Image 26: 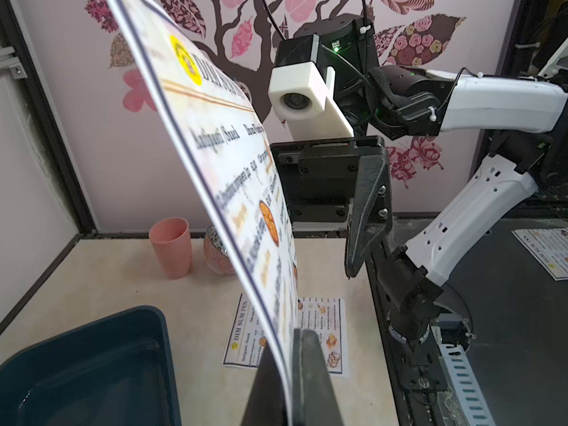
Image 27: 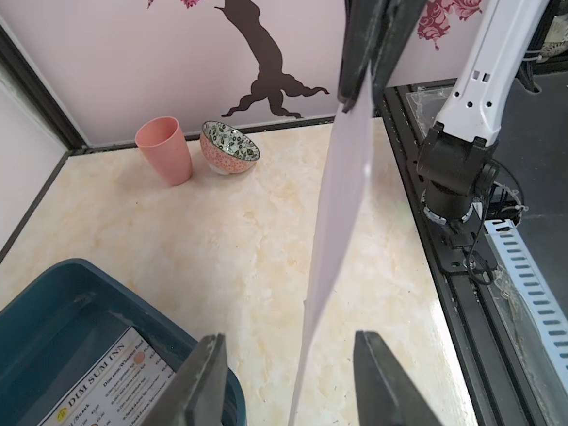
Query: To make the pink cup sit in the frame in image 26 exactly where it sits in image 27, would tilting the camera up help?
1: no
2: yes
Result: 1
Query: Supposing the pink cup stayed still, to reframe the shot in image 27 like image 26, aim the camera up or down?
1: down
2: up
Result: 2
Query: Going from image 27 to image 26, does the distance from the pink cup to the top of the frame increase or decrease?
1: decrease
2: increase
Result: 2
